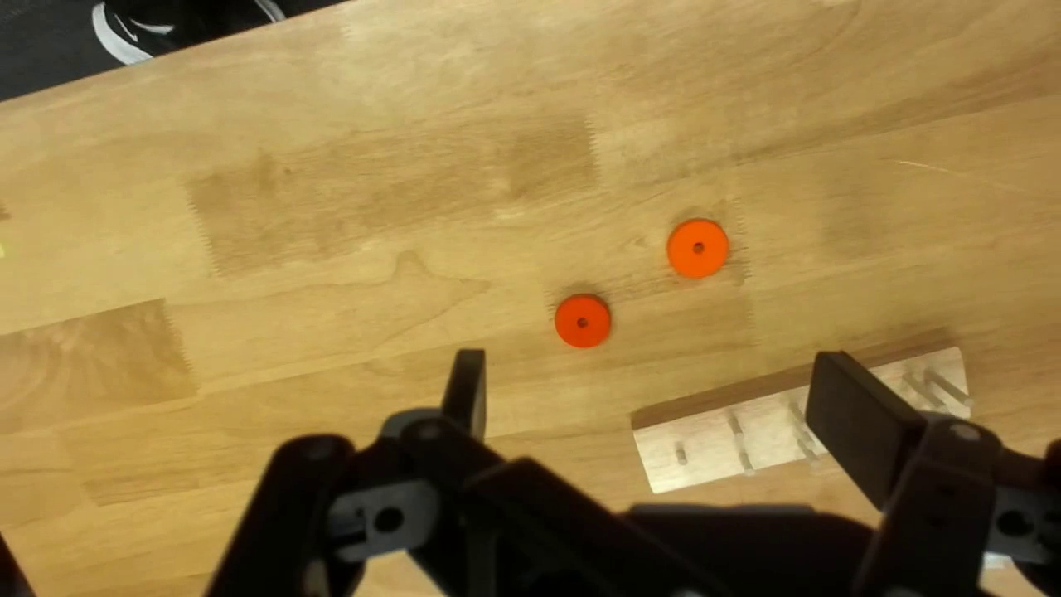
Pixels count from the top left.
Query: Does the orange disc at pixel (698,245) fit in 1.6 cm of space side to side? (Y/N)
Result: N.
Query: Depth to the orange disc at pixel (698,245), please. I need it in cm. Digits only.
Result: 39.2
